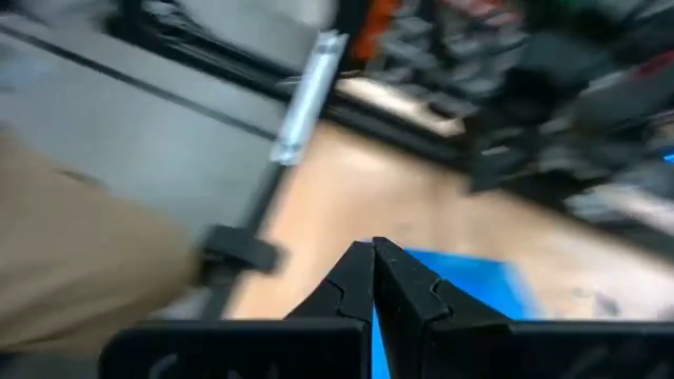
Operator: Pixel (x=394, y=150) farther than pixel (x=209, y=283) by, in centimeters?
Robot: 20.2
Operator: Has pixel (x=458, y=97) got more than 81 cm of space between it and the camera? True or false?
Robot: False.
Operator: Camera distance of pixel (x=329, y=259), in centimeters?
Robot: 28.3
